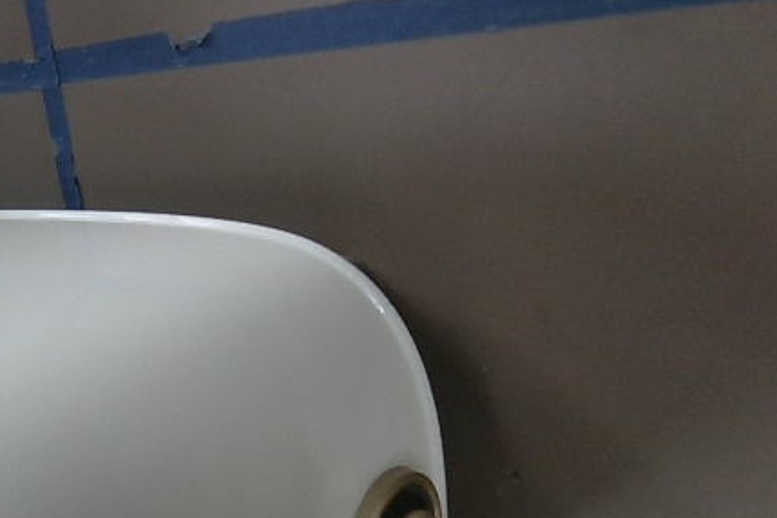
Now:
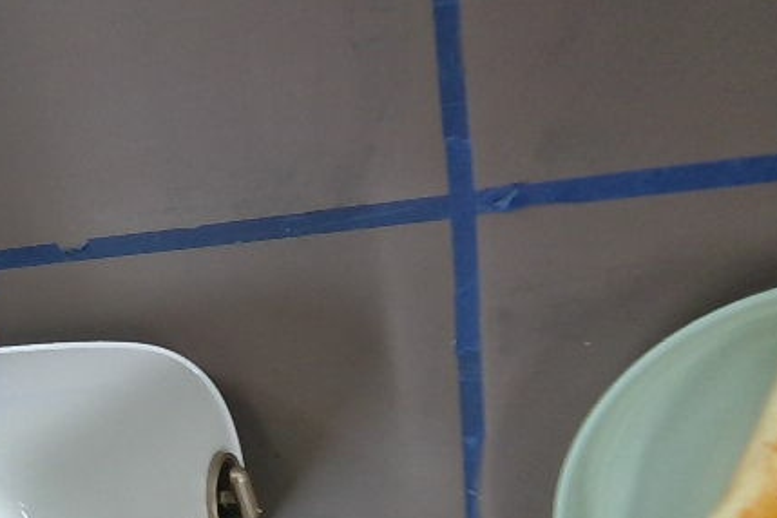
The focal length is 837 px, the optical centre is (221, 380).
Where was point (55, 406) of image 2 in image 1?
[20, 358]
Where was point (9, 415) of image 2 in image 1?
out of view
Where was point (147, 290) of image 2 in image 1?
[307, 129]
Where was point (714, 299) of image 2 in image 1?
out of view
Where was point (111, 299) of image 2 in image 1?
[247, 143]
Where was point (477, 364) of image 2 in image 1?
out of view
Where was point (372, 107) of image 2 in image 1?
out of view
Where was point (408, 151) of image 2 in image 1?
out of view
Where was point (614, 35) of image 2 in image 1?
out of view
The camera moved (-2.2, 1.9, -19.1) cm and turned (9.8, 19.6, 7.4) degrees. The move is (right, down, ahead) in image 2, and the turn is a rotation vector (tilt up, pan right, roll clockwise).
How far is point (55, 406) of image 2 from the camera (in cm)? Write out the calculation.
Same point in image 1: (20, 358)
Lens distortion: small
Corrected for the turn = (20, 358) rotated by (-9.8, -19.6, -7.4) degrees = (-321, 563)
Shift in x = -321 − 55 = -376 px
Pixels from centre = -321 − 221 = -542 px
Depth = (focal length × move right − pixels from centre × move ahead) ÷ shift = (837 × (-2.2) − (-542) × (-19.1)) ÷ (-376) = (-1841.4 − 10352.2) ÷ (-376) = -12193.6 ÷ (-376) = 32.4 cm
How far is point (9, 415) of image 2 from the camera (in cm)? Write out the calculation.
Same point in image 1: out of view, so can't triangulate
Depth ≈ 31.7 cm
